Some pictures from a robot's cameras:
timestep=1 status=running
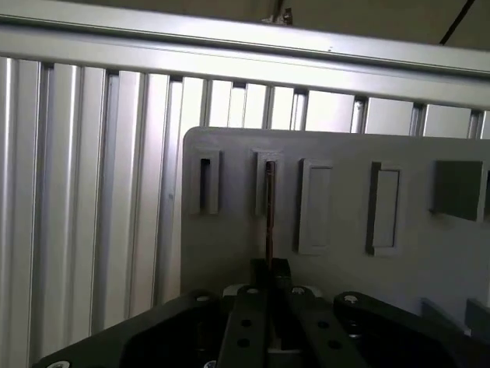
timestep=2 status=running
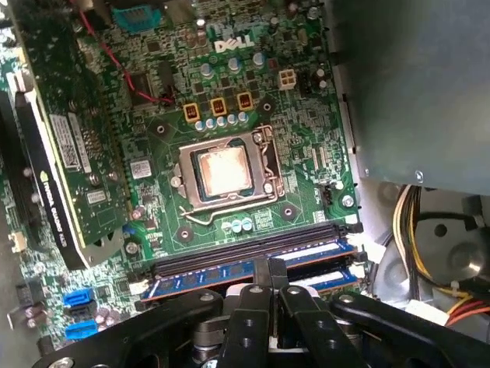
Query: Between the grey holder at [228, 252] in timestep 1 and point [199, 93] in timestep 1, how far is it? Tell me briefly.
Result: 10.2 cm or so.
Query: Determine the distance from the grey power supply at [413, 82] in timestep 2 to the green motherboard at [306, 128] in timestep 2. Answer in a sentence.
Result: They're about 8.2 cm apart.
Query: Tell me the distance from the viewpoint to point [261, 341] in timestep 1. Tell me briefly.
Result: 8.2 cm or so.
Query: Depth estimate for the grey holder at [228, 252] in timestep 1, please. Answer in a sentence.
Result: The depth is 19.3 cm.
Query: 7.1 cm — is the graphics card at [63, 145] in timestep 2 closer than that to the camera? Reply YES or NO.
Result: NO
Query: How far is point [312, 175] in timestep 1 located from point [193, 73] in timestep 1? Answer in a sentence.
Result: It comes to 9.7 cm.
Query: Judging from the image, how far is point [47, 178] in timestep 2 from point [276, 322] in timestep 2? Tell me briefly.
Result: About 12.2 cm.
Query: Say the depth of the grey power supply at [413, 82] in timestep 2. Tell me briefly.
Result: 14.2 cm from the camera.
